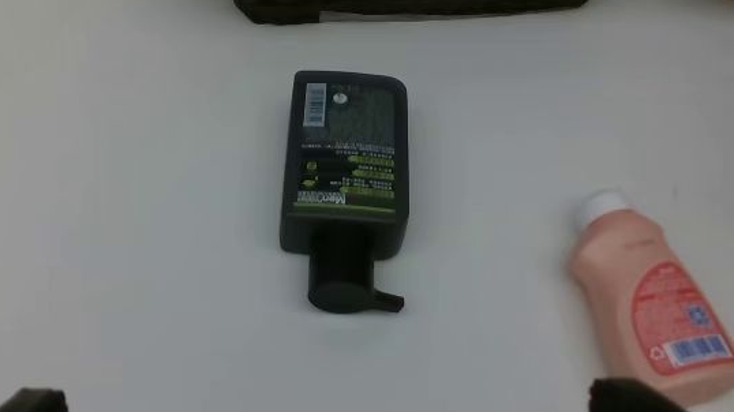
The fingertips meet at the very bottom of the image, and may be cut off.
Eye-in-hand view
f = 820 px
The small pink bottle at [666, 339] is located 30 cm from the end effector's fingertips.
